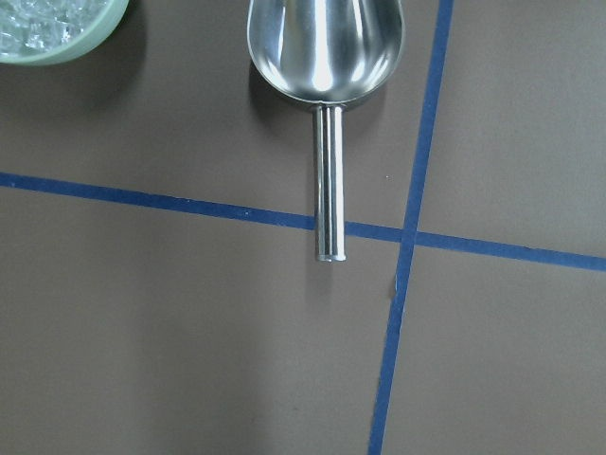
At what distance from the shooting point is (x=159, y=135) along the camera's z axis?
12.40 inches

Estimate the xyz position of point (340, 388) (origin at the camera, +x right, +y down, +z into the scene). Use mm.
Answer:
(27, 121, 327)

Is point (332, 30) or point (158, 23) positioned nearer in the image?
point (332, 30)

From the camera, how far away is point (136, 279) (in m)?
0.322

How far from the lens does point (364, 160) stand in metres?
0.317

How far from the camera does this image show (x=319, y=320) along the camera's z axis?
324 mm

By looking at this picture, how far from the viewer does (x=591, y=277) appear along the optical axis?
32.2 cm

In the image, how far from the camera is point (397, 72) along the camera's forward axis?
1.025ft

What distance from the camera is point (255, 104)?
314 mm

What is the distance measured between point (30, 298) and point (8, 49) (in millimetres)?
172

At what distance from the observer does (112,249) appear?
12.61 inches

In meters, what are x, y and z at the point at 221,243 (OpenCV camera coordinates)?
(-0.061, 0.012, 0.320)

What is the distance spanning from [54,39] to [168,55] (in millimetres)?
71

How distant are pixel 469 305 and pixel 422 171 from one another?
0.105 m

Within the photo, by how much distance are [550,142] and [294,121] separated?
185mm

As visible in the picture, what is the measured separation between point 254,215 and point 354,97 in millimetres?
108

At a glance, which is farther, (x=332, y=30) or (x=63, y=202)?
(x=63, y=202)

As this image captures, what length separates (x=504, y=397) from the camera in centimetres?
32.8

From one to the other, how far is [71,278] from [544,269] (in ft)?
1.142

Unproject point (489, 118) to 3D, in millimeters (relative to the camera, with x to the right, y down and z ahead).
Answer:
(133, -77, 315)
